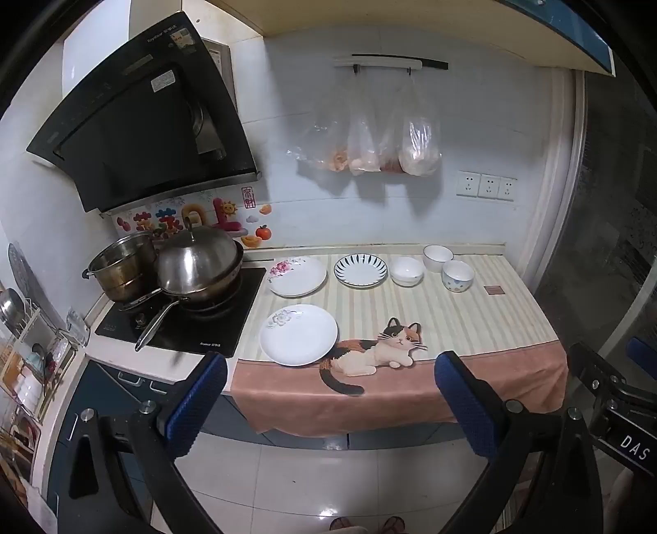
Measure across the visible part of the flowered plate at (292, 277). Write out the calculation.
Physical span ≈ 20.8 cm
Edge pixels: (267, 278), (326, 275)
Apparent span = √((326 − 267)² + (278 − 275)²) = 59 px
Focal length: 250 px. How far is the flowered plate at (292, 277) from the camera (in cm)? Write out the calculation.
Distance = focal length × physical span ÷ apparent span = 250 × 20.8 ÷ 59 = 88.1 cm
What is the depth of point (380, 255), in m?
0.949
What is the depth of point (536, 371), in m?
0.487
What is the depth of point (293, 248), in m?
0.961
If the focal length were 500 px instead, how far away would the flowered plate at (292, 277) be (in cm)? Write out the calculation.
Distance = focal length × physical span ÷ apparent span = 500 × 20.8 ÷ 59 = 176.3 cm
